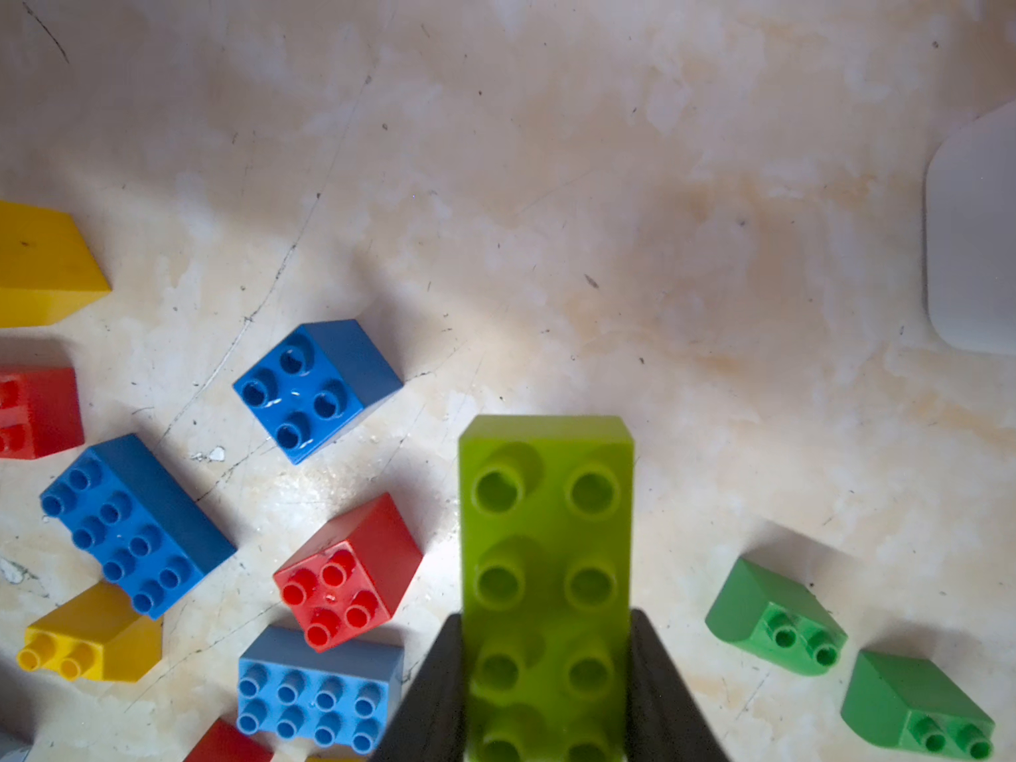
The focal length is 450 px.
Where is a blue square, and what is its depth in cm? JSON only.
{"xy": [324, 377], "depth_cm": 14.2}
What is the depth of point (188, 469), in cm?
19.1
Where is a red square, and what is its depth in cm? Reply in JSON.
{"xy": [342, 582], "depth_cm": 15.0}
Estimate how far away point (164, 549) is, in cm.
17.6
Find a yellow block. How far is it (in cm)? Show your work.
Location: (90, 640)
Edge pixels: (89, 679), (91, 586)
Apparent size = sqrt((91 - 89)^2 + (679 - 586)^2) = 93 px
Actual size: about 3.7 cm
Distance from the camera = focal length * actual size / apparent size = 450 * 3.7 / 93 = 17.9 cm
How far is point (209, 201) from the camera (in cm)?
17.2
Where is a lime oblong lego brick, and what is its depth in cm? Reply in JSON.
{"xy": [546, 471], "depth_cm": 7.7}
